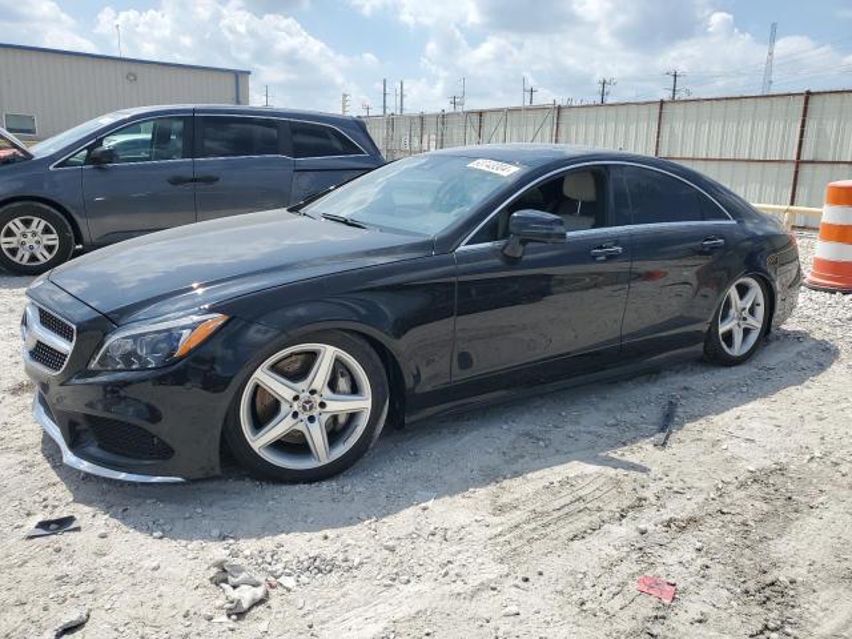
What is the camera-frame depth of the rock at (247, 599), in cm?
252.0
